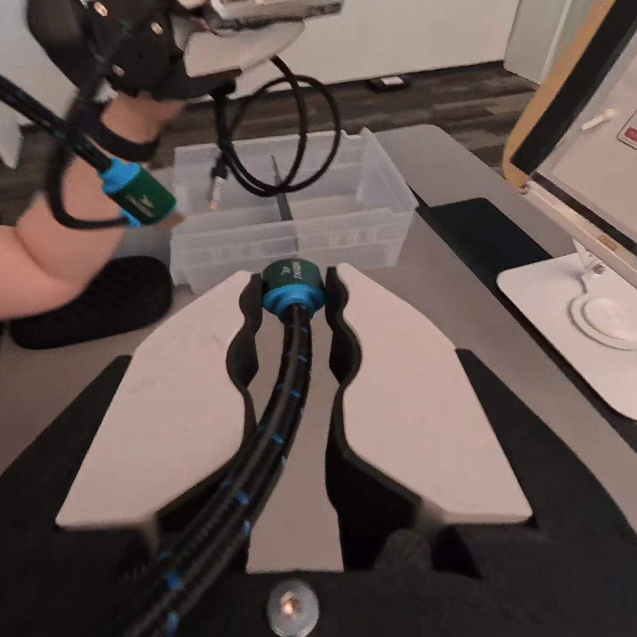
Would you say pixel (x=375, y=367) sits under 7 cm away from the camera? Nope.
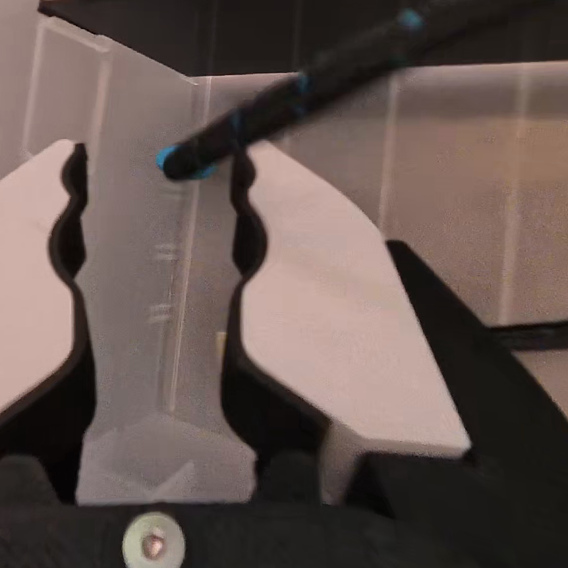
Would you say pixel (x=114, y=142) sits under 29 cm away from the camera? Yep.
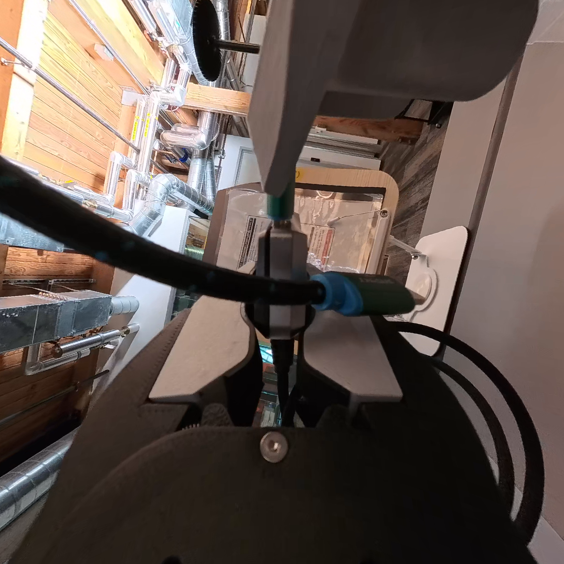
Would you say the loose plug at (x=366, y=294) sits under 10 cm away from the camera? Yep.
